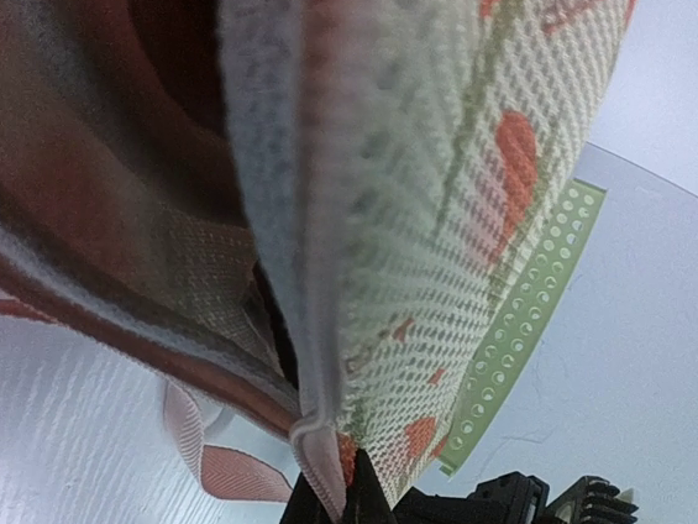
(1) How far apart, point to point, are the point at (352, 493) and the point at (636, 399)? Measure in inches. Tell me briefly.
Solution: Straight line: 33.9 inches.
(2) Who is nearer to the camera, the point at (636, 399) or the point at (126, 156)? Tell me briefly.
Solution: The point at (126, 156) is in front.
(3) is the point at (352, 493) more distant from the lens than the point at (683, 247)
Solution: no
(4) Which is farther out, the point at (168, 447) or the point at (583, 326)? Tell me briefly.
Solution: That would be the point at (583, 326).
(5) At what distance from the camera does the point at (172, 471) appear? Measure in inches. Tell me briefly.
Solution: I'd estimate 5.2 inches.
